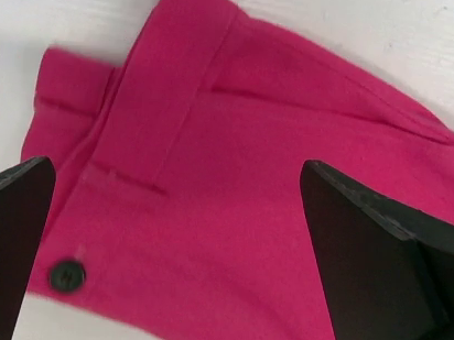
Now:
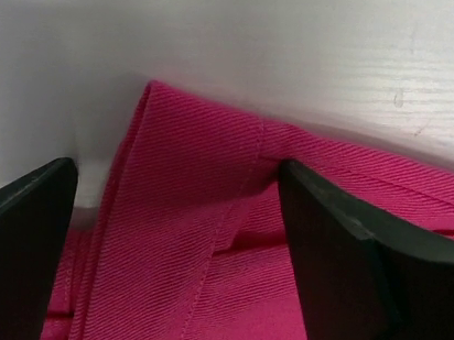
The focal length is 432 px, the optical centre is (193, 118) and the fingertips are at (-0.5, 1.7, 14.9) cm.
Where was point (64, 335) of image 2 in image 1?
[85, 131]
